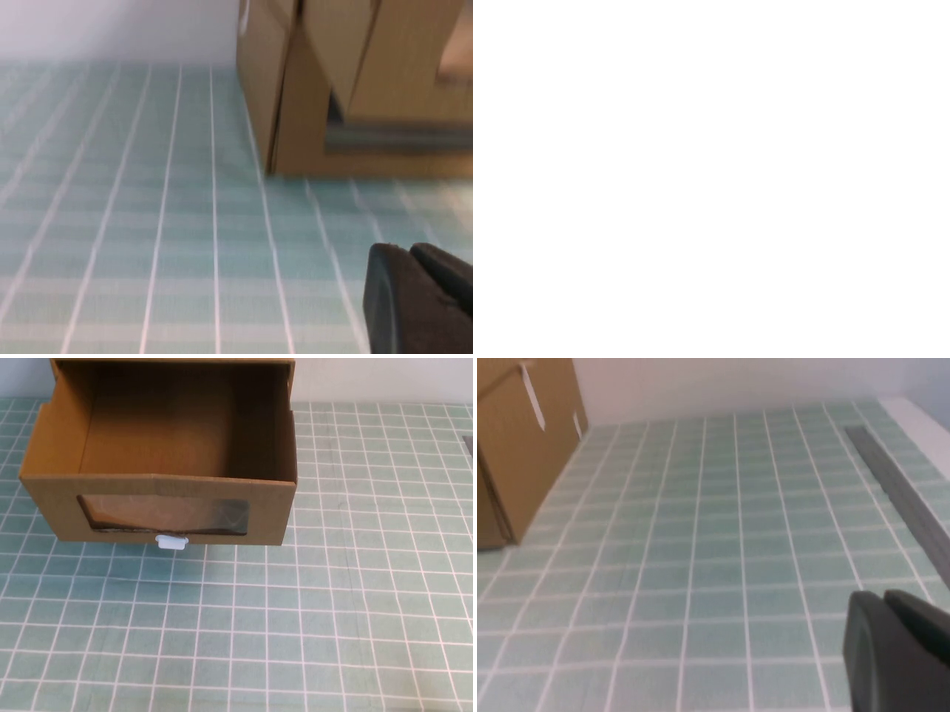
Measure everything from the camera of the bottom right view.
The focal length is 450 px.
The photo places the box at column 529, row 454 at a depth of 549 millimetres.
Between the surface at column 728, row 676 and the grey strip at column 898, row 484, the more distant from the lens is the grey strip at column 898, row 484.
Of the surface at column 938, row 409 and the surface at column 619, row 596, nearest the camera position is the surface at column 619, row 596.
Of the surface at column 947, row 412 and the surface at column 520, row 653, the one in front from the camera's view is the surface at column 520, row 653.
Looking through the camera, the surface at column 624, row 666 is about 329 millimetres away.
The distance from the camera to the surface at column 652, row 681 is 316 millimetres.
